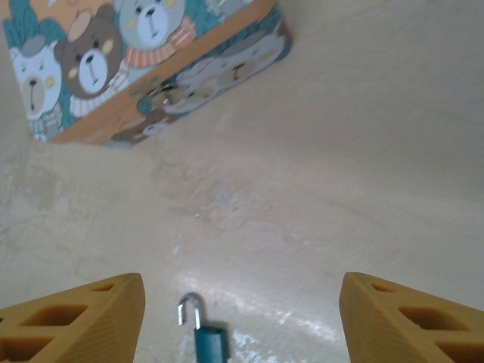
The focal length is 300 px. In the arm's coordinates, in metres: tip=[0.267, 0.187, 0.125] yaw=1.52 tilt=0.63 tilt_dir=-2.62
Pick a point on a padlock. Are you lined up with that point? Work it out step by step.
Padlock: pixel (210, 338)
Spot straight below the gripper: (304, 238)
Gap right in the picture ≈ -0.067 m
Gap up in the picture ≈ -0.076 m
Picture right, in the arm's axes = (cos(yaw), sin(yaw)) = (cos(1.52), sin(1.52)) = (0.051, 0.999)
Picture up, in the arm's axes = (-sin(yaw), cos(yaw)) = (-0.999, 0.051)
Move = gap right × picture right + gap up × picture up = -0.067 × (0.051, 0.999) + (-0.076) × (-0.999, 0.051) = (0.073, -0.071) m
New position = tip + move = (0.267, 0.187) + (0.073, -0.071) = (0.340, 0.116) m
Length of the move = √(0.073² + (-0.071)²) = 0.102 m
Lined up (within 0.02 m)? 0.102 ≥ 0.02, so no
